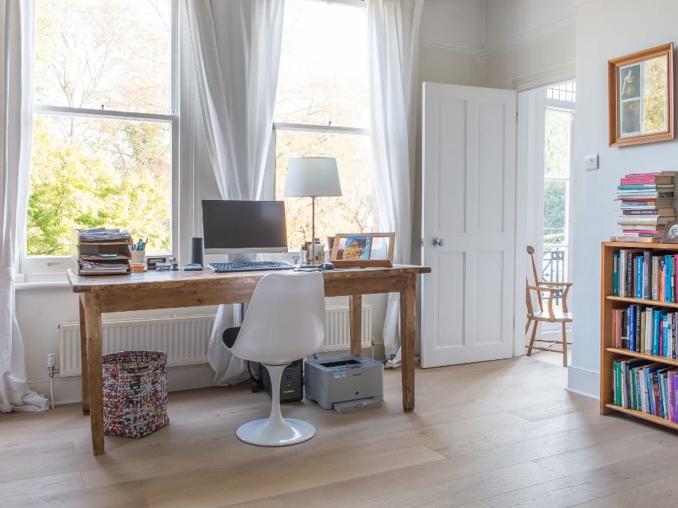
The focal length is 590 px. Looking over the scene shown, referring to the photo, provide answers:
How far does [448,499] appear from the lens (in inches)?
88.9

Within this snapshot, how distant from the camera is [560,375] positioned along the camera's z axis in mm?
4129

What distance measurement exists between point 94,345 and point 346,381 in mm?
1378

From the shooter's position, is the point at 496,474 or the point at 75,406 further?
the point at 75,406

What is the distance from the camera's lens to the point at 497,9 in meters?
4.74

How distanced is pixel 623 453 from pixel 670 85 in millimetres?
1881

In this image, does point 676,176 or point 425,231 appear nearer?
point 676,176

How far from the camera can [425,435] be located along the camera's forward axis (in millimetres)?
2945

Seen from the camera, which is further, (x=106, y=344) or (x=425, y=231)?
(x=425, y=231)

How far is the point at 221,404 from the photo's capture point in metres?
3.45

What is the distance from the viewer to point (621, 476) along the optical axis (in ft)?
8.14

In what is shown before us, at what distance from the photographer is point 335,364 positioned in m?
3.52

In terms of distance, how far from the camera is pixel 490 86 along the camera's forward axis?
15.9 ft

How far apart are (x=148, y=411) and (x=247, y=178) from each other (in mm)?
1559

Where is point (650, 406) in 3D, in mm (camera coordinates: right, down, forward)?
(1599, 785, 3089)

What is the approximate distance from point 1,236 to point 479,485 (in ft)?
9.03

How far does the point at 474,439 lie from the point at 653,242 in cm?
134

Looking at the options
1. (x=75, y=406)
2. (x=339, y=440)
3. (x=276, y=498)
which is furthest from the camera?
(x=75, y=406)

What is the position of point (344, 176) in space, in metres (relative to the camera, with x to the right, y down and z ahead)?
(0.04, -0.57, 4.35)

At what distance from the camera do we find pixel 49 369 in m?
3.39

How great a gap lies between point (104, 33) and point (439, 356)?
3123mm

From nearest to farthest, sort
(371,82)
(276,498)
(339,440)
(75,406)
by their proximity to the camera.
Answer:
(276,498)
(339,440)
(75,406)
(371,82)

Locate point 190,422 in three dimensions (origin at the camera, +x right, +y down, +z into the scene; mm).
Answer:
(-787, 897, 3128)
